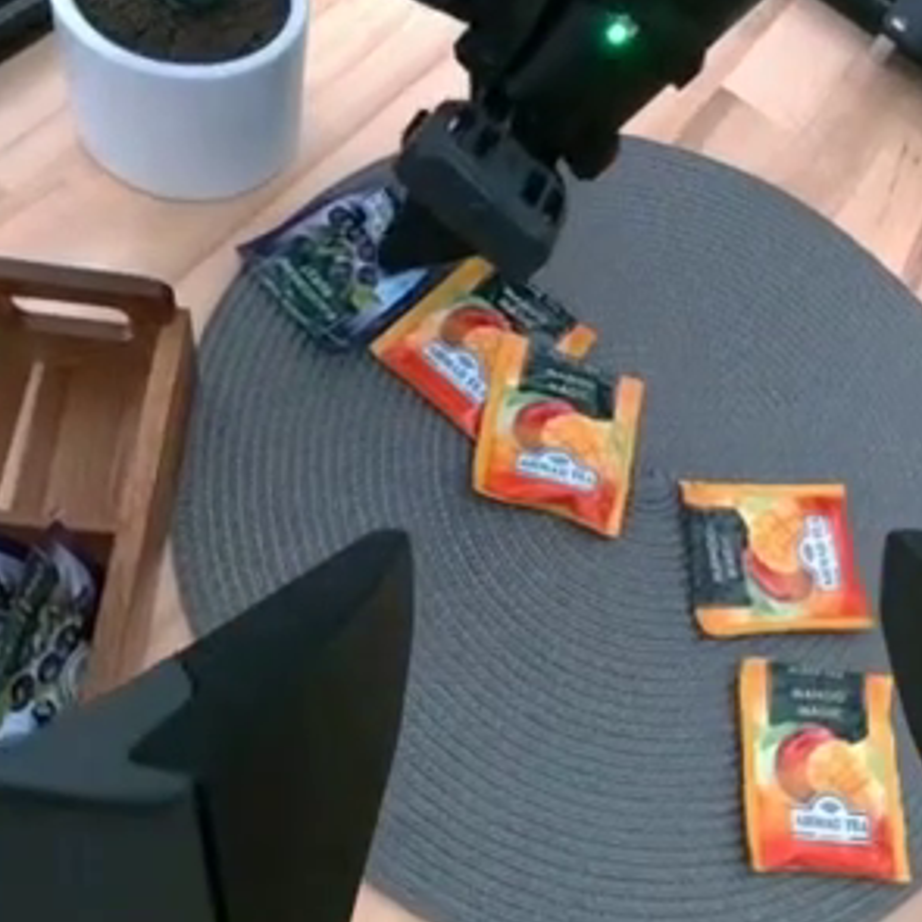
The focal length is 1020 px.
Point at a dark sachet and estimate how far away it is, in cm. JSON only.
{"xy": [314, 257], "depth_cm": 42.7}
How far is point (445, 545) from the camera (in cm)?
38.9
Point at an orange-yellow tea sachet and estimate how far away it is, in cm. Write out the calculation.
Location: (820, 773)
Edges: (819, 672), (829, 872)
Size in the image = √((829 − 819)² + (872 − 672)²) = 200 px
True size ≈ 7.3 cm
Distance = focal length × true size / size in the image = 1020 × 7.3 / 200 = 37.2 cm
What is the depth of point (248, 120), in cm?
40.5
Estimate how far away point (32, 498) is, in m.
0.35
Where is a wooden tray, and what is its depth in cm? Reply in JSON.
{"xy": [35, 445], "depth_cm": 35.9}
